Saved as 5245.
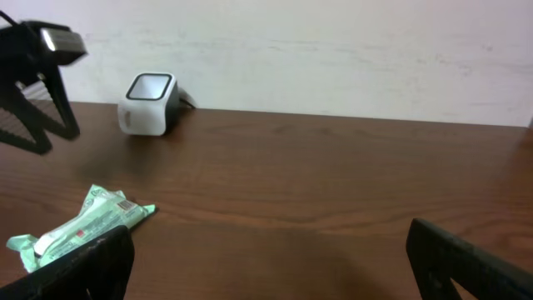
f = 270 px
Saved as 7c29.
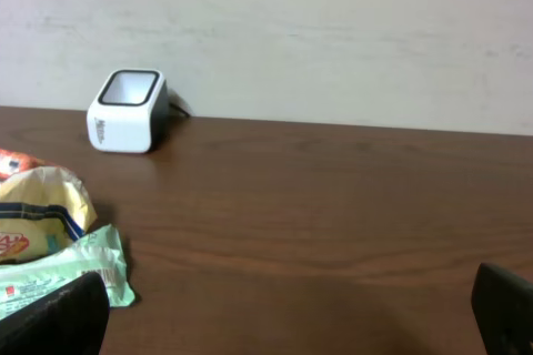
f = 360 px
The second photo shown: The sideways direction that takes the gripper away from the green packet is right.
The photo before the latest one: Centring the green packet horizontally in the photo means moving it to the right.
